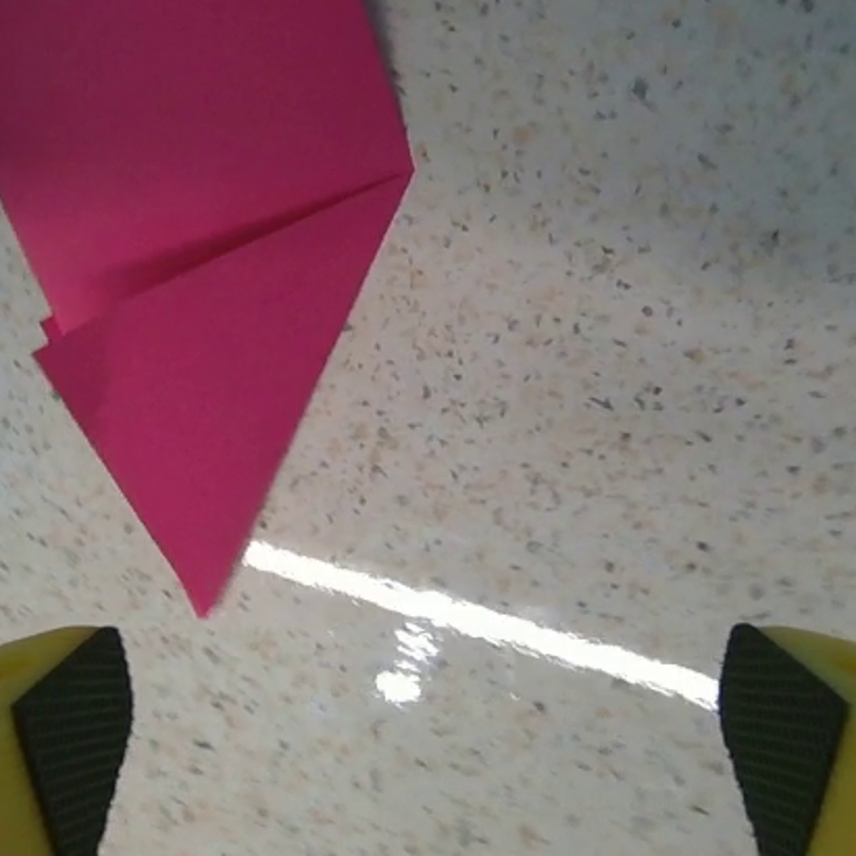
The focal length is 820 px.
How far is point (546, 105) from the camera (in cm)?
18.1
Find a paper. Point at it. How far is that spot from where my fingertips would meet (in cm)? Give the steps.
Where the fingertips would meet: at (425, 667), depth ≈ 9.3 cm
Paper: at (144, 23), depth ≈ 18.3 cm
Forward = object depth - fingertip depth = 18.3 - 9.3 = 9.0 cm
Right of the fingertips ≈ -6.2 cm
Down from the fingertips ≈ -11.2 cm
Straight-line distance = √(forward² + right² + down²) = √(9.0² + (-6.2)² + (-11.2)²) = 15.6 cm
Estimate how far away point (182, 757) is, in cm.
23.9
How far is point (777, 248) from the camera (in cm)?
16.7
